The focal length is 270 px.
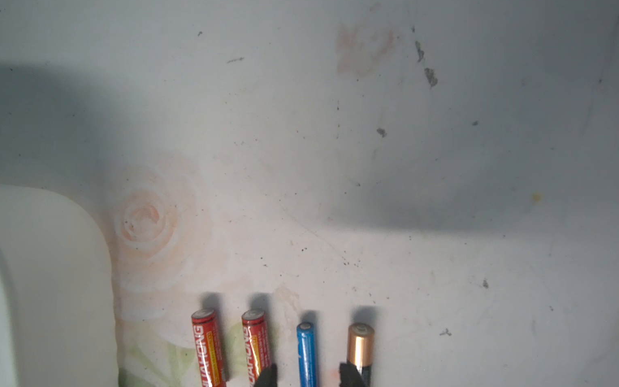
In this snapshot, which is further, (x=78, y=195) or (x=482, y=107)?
(x=78, y=195)

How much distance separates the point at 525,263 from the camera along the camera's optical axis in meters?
0.143

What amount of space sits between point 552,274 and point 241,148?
0.174m

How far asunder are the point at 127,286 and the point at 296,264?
0.109 metres

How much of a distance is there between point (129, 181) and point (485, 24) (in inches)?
7.93

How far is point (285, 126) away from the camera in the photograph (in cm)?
14.9

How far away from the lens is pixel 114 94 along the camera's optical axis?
0.156 metres

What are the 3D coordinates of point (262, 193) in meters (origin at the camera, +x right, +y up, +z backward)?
(-0.026, 0.000, -0.152)

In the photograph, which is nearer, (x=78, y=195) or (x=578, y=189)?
(x=578, y=189)

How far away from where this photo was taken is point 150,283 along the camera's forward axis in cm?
16.1

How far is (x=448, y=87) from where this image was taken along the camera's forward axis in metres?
0.141

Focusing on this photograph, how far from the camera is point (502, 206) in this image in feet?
0.467

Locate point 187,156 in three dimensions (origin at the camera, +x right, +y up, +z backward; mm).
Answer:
(-69, 19, -154)

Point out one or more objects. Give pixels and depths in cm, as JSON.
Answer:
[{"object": "blue battery", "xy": [307, 349], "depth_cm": 14.7}, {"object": "desk", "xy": [456, 179], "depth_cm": 14.4}]

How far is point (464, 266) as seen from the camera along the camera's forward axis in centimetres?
14.6

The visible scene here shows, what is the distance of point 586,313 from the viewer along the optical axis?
0.142 metres

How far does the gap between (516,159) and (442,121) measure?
4.0 centimetres
